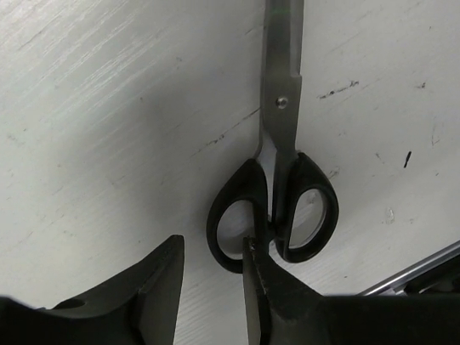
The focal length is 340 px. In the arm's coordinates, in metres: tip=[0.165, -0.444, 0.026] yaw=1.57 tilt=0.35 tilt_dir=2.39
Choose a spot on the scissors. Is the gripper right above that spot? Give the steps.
Scissors: at (297, 175)
Where the gripper would land: (209, 234)
Offset right in the image ≈ 0.039 m
Offset up in the image ≈ 0.027 m
Image right, in the arm's axes = (cos(yaw), sin(yaw)) = (cos(1.57), sin(1.57)) = (0.001, 1.000)
Image up, in the arm's axes = (-sin(yaw), cos(yaw)) = (-1.000, 0.001)
Move = offset right · image right + offset up · image up = 0.039 · (0.001, 1.000) + 0.027 · (-1.000, 0.001) = (-0.027, 0.039) m
Target = tip + move = (0.165, -0.444) + (-0.027, 0.039) = (0.138, -0.405) m
Length of the move = √((-0.027)² + 0.039²) = 0.047 m
Lined up (within 0.02 m)? 0.047 ≥ 0.02, so no
